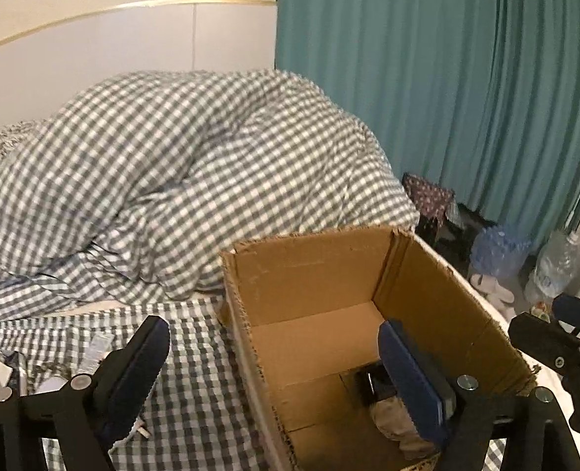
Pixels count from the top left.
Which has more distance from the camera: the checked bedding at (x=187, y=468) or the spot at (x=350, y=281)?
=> It's the spot at (x=350, y=281).
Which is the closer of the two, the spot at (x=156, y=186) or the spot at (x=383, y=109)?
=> The spot at (x=156, y=186) is the nearer one.
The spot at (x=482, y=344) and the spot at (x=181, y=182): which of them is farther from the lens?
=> The more distant is the spot at (x=181, y=182).
